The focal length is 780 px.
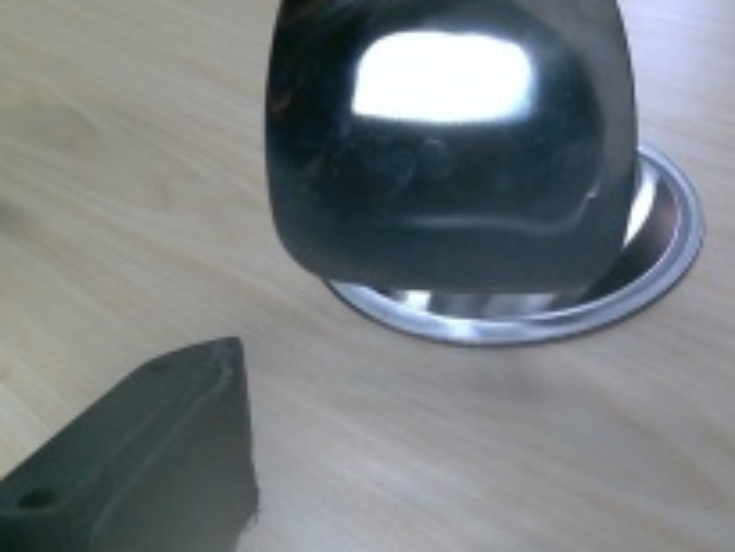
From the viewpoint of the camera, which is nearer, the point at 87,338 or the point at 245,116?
the point at 87,338

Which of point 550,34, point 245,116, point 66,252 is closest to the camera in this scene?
point 550,34

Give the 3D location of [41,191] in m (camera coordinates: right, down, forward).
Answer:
(-0.135, -0.035, 0.360)

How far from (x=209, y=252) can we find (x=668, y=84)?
22.5 cm

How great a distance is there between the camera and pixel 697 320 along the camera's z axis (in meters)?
0.235

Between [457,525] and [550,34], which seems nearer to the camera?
[550,34]

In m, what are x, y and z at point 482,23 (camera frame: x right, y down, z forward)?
(0.025, -0.054, 0.168)

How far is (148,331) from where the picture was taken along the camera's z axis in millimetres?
275

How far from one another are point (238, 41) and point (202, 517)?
1.365ft

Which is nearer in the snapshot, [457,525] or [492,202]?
[492,202]

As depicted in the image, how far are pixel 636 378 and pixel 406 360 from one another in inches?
2.78

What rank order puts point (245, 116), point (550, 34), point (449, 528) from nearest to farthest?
1. point (550, 34)
2. point (449, 528)
3. point (245, 116)

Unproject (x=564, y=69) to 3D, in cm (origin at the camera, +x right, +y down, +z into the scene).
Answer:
(4.3, -4.5, 16.7)

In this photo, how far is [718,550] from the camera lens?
174 mm

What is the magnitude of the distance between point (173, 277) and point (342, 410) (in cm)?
9.7

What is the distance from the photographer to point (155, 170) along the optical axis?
14.25 inches

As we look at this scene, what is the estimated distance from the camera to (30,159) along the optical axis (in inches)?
15.15

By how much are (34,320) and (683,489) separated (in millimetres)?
221

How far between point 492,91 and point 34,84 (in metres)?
0.354

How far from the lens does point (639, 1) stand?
44.3 centimetres

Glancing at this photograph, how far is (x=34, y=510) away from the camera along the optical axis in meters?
0.065

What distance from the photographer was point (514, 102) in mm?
167

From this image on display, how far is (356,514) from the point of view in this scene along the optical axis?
0.665ft
